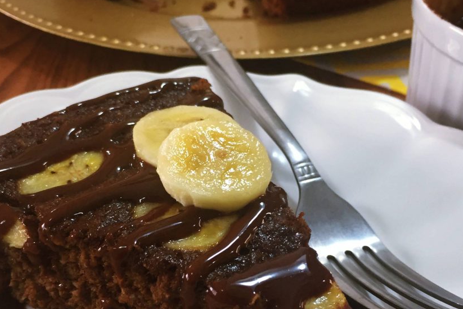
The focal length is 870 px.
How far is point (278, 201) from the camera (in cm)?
28.5
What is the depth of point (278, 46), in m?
0.388
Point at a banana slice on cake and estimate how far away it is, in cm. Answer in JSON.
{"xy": [213, 165], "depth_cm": 28.1}
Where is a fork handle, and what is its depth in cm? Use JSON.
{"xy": [243, 91], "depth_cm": 34.6}
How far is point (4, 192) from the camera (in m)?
0.292
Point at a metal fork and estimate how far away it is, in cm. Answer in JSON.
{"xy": [330, 209], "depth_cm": 30.7}
